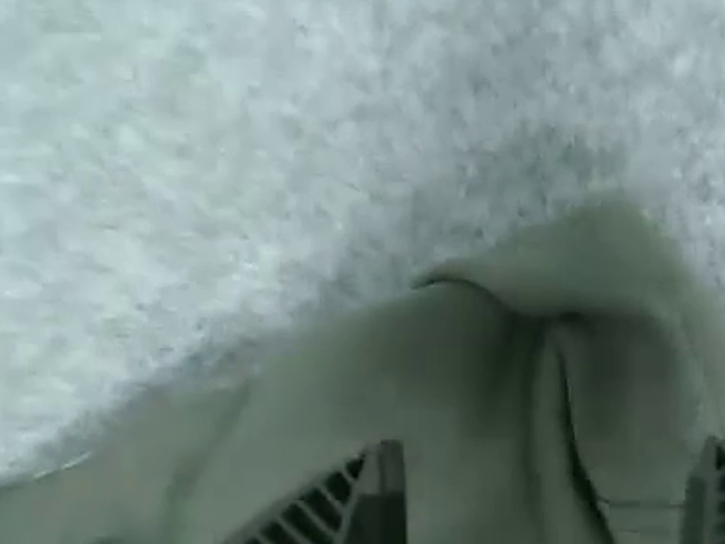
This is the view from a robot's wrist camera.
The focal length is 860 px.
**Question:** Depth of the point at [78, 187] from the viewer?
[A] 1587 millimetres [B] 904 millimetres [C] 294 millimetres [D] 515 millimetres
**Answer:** C

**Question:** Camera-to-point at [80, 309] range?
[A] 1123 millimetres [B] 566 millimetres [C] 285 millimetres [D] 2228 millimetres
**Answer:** C

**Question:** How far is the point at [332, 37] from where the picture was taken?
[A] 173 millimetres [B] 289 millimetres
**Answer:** B

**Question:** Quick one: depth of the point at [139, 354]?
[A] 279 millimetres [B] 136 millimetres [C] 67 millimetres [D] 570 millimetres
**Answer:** A

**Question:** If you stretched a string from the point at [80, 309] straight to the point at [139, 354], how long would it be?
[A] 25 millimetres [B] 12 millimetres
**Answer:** A

